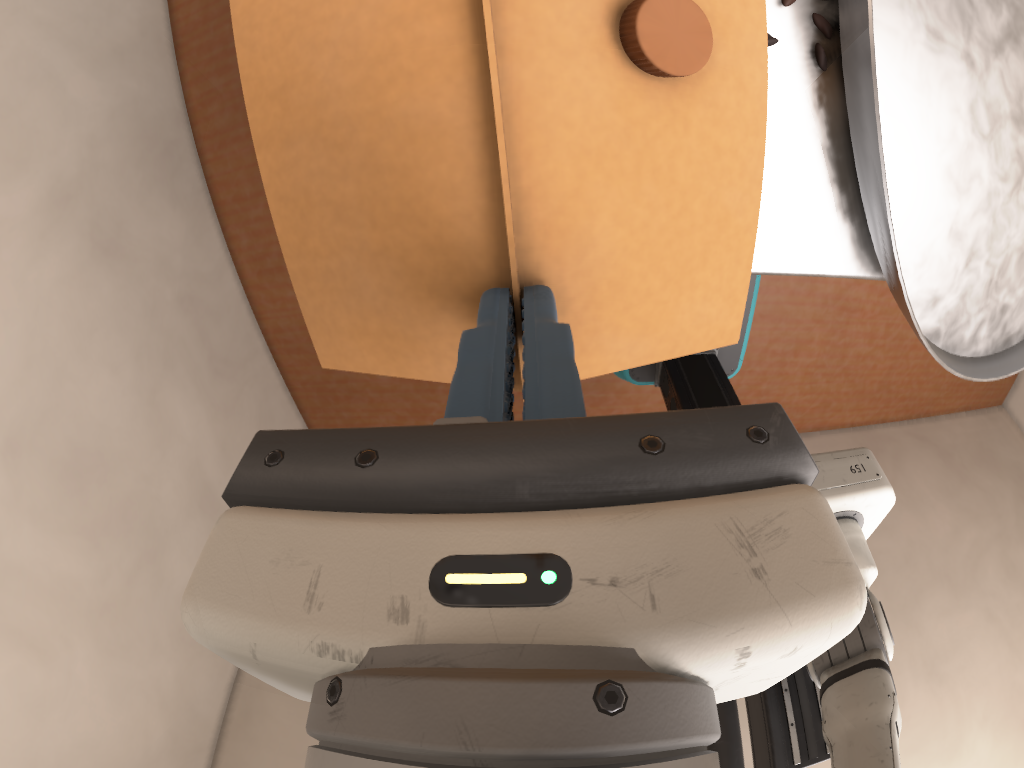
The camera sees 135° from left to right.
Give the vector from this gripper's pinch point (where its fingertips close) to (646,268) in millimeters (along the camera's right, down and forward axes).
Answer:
(51, -18, 2)

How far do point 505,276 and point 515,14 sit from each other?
0.092 metres

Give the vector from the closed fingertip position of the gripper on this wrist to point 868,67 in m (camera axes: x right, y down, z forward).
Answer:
(0.332, -0.269, 0.067)

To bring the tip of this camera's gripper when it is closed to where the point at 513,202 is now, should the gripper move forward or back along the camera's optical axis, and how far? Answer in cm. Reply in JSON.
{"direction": "back", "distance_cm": 2.5}

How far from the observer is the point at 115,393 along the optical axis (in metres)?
0.812

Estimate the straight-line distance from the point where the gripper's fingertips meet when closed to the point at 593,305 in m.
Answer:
0.030

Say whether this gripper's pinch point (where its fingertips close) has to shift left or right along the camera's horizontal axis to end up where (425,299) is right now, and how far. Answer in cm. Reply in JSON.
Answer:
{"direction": "left", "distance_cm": 3.7}

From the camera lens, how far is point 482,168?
0.131 meters

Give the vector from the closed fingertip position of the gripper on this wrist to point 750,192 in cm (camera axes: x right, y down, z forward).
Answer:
(9.9, -5.3, -0.9)

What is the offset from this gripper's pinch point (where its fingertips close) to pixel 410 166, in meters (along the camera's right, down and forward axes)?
(-0.038, -0.049, -0.025)

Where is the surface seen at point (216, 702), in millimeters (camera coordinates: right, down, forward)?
(-991, 1068, 931)

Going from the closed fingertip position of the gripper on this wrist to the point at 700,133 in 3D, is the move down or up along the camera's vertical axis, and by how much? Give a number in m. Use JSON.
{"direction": "up", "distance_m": 0.067}

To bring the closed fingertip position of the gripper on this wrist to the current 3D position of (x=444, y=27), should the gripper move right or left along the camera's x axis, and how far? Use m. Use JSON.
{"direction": "left", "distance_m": 0.024}

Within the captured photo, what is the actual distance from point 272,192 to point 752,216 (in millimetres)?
211

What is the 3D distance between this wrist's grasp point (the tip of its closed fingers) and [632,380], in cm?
112.2

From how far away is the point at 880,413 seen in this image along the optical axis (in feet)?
5.239

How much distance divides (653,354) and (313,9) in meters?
0.203

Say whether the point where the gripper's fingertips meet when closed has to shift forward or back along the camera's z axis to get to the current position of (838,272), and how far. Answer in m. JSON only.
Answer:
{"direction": "forward", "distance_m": 0.276}

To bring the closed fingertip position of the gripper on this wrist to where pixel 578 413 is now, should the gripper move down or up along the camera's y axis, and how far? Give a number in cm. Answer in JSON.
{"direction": "down", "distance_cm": 3.5}

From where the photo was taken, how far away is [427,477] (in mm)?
70
